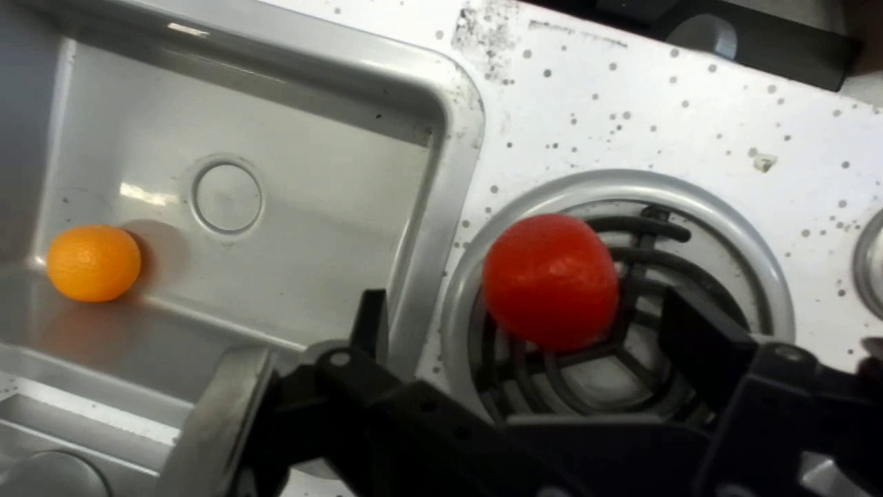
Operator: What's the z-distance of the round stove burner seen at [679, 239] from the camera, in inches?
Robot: 7.5 in from the camera.
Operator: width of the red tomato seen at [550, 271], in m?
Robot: Roughly 0.046 m.
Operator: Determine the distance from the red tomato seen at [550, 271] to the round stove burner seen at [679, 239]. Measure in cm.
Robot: It comes to 6.0 cm.
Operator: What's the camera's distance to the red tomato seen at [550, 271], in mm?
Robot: 168 mm, roughly.
